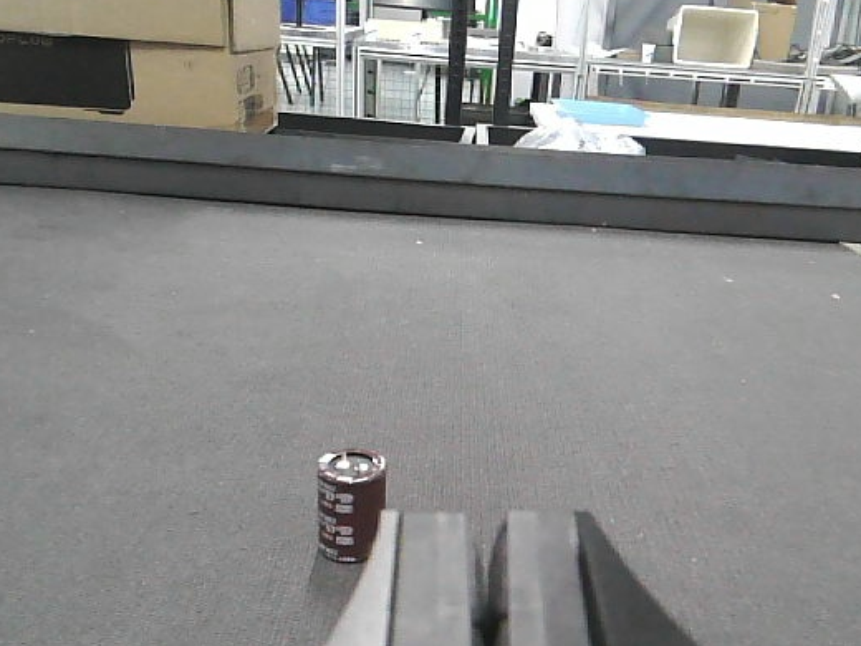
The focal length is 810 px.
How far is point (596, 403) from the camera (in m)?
0.54
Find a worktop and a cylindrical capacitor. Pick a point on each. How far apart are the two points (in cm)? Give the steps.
Worktop: pixel (701, 391), depth ~ 56.6 cm
Cylindrical capacitor: pixel (350, 506), depth ~ 36.5 cm
Gap across the image ~ 21.5 cm
Depth gap = 56.6 - 36.5 = 20.1 cm
Total distance = sqrt(gap across the image**2 + depth gap**2) = sqrt(21.5**2 + 20.1**2) = 29.4 cm
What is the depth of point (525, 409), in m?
0.53
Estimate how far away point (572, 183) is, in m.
0.97
